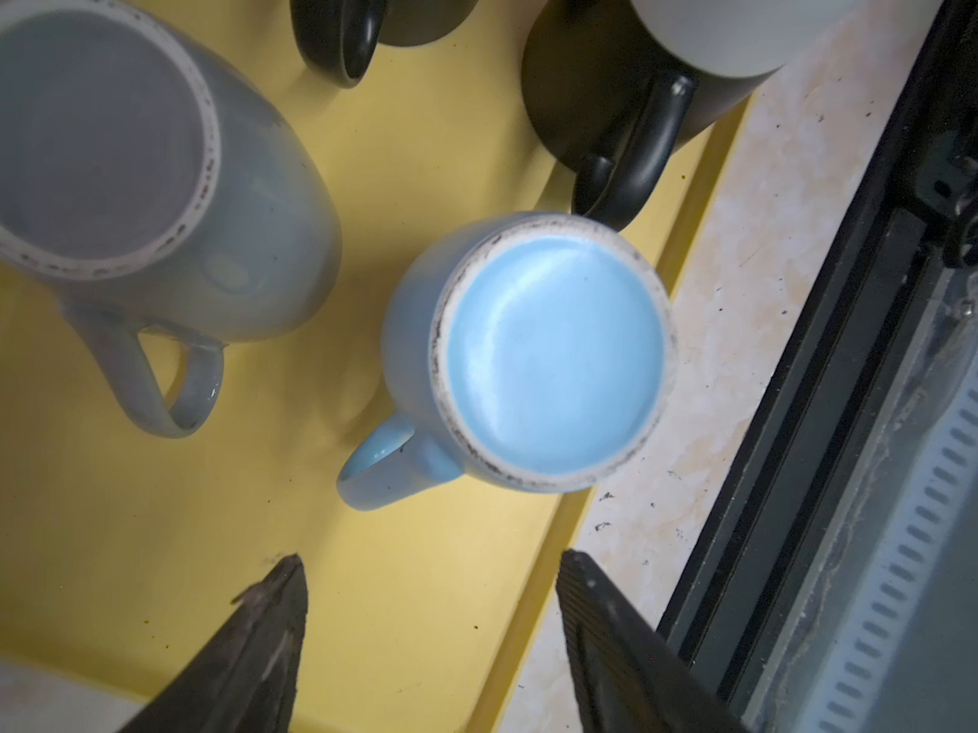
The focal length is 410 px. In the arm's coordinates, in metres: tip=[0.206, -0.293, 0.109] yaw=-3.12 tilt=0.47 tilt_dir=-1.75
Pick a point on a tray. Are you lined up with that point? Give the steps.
Tray: pixel (76, 540)
Spot straight below the gripper: (408, 463)
Error right in the image ≈ -0.145 m
Error up in the image ≈ -0.027 m
Image right, in the arm's axes = (cos(yaw), sin(yaw)) = (cos(-3.12), sin(-3.12)) = (-1.000, -0.022)
Image up, in the arm's axes = (-sin(yaw), cos(yaw)) = (0.022, -1.000)
Move = error right * image right + error up * image up = -0.145 * (-1.000, -0.022) + (-0.027) * (0.022, -1.000) = (0.144, 0.030) m
Target = tip + move = (0.206, -0.293) + (0.144, 0.030) = (0.350, -0.263) m
Distance to move = sqrt(0.144^2 + 0.030^2) = 0.147 m
Lined up (within 0.02 m)? 0.147 >= 0.02, so no
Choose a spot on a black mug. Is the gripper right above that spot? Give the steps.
Black mug: pixel (340, 29)
Spot straight below the gripper: (408, 463)
Error right in the image ≈ -0.023 m
Error up in the image ≈ 0.140 m
Image right, in the arm's axes = (cos(yaw), sin(yaw)) = (cos(-3.12), sin(-3.12)) = (-1.000, -0.022)
Image up, in the arm's axes = (-sin(yaw), cos(yaw)) = (0.022, -1.000)
Move = error right * image right + error up * image up = -0.023 * (-1.000, -0.022) + 0.140 * (0.022, -1.000) = (0.026, -0.139) m
Target = tip + move = (0.206, -0.293) + (0.026, -0.139) = (0.232, -0.432) m
Distance to move = sqrt(0.026^2 + (-0.139)^2) = 0.141 m
Lined up (within 0.02 m)? 0.141 >= 0.02, so no
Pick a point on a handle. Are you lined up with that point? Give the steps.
Handle: pixel (108, 331)
Spot straight below the gripper: (408, 463)
Error right in the image ≈ -0.075 m
Error up in the image ≈ 0.055 m
Image right, in the arm's axes = (cos(yaw), sin(yaw)) = (cos(-3.12), sin(-3.12)) = (-1.000, -0.022)
Image up, in the arm's axes = (-sin(yaw), cos(yaw)) = (0.022, -1.000)
Move = error right * image right + error up * image up = -0.075 * (-1.000, -0.022) + 0.055 * (0.022, -1.000) = (0.076, -0.053) m
Target = tip + move = (0.206, -0.293) + (0.076, -0.053) = (0.282, -0.346) m
Distance to move = sqrt(0.076^2 + (-0.053)^2) = 0.093 m
Lined up (within 0.02 m)? 0.093 >= 0.02, so no
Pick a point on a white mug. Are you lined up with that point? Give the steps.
White mug: pixel (128, 174)
Spot straight below the gripper: (408, 463)
Error right in the image ≈ -0.061 m
Error up in the image ≈ 0.084 m
Image right, in the arm's axes = (cos(yaw), sin(yaw)) = (cos(-3.12), sin(-3.12)) = (-1.000, -0.022)
Image up, in the arm's axes = (-sin(yaw), cos(yaw)) = (0.022, -1.000)
Move = error right * image right + error up * image up = -0.061 * (-1.000, -0.022) + 0.084 * (0.022, -1.000) = (0.063, -0.083) m
Target = tip + move = (0.206, -0.293) + (0.063, -0.083) = (0.269, -0.376) m
Distance to move = sqrt(0.063^2 + (-0.083)^2) = 0.104 m
Lined up (within 0.02 m)? 0.104 >= 0.02, so no
